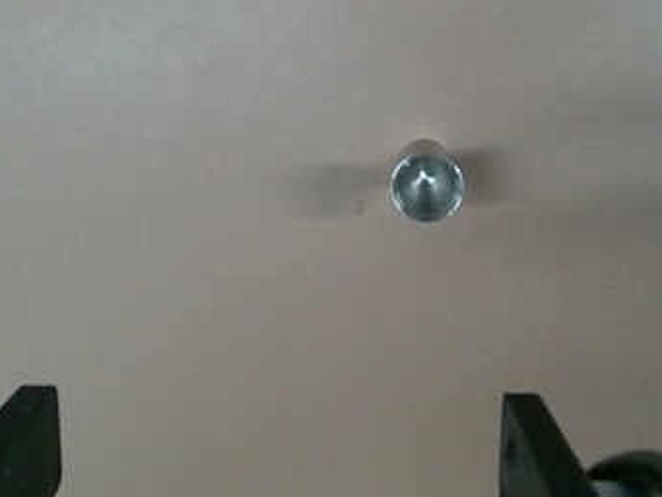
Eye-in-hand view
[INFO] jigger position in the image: (426, 185)
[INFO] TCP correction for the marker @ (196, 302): no marker visible
